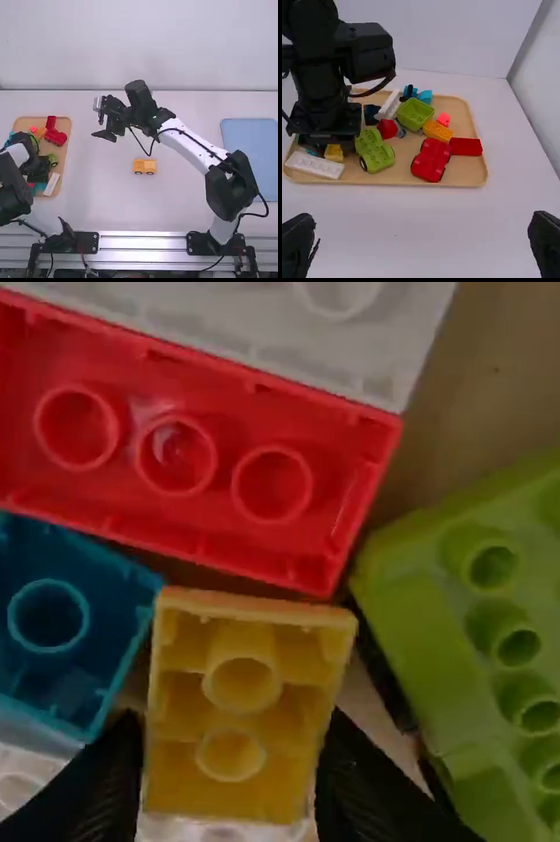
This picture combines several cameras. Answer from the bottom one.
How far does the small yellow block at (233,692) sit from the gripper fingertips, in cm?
Roughly 1.7 cm
